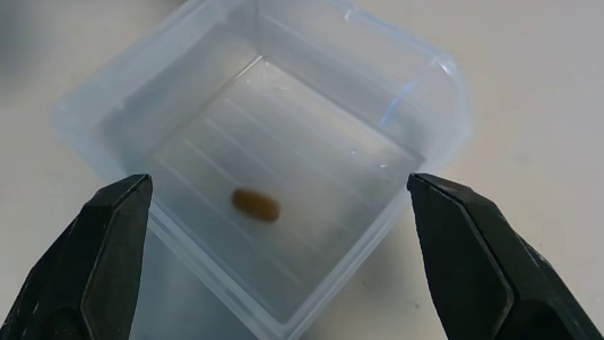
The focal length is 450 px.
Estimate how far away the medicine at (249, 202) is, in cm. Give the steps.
Actual size ≈ 2.0 cm
Edges: (232, 196), (278, 213)
Size in pixels = √((278 - 232)² + (213 - 196)²) = 49 px
Depth = focal length × actual size / size in pixels = 450 × 2.0 / 49 = 18.4 cm
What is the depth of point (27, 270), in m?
0.170
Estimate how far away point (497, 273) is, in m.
0.082
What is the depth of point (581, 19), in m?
0.193
